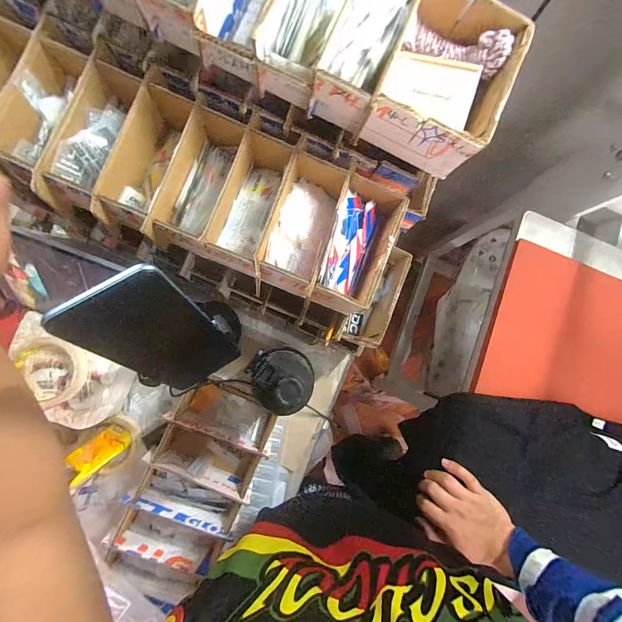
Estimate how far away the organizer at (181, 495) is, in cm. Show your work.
Edge pixels: (232, 387), (152, 572)
Physical size ≈ 33.5 cm
Size in the image = √((232 − 152)² + (572 − 387)²) = 202 px
Focal length ≈ 310 px
Distance from the camera = focal length × physical size / size in the image = 310 × 33.5 / 202 = 51.4 cm
